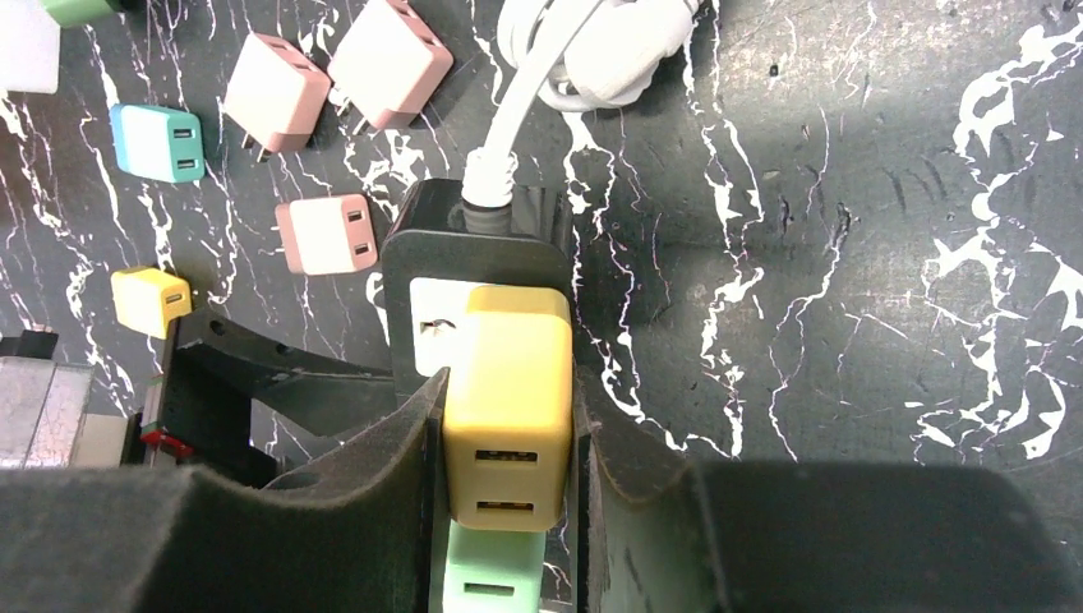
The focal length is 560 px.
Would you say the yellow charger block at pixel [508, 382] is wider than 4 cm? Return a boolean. false
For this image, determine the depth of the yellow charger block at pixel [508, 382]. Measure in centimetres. Estimated at 11.5 cm.
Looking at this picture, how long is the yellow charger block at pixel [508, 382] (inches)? close to 2.2 in
